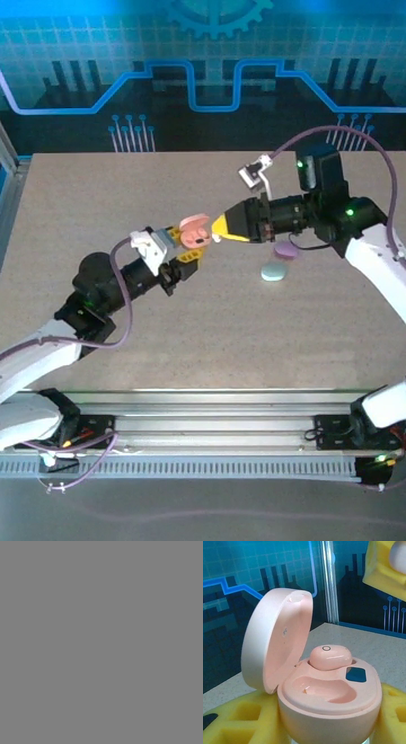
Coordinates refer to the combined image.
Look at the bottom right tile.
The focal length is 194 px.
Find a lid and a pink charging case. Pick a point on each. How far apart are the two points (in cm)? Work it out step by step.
Lid: pixel (275, 640), depth ≈ 7.3 cm
Pink charging case: pixel (327, 705), depth ≈ 5.8 cm
Offset in the image plane ≈ 2.7 cm
Depth offset = 7.3 - 5.8 = 1.5 cm
Total distance = sqrt(offset in the image plane^2 + depth offset^2) = sqrt(2.7^2 + 1.5^2) = 3.1 cm
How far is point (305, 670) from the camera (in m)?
0.082
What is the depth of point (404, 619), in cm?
73.0
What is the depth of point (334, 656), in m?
0.089
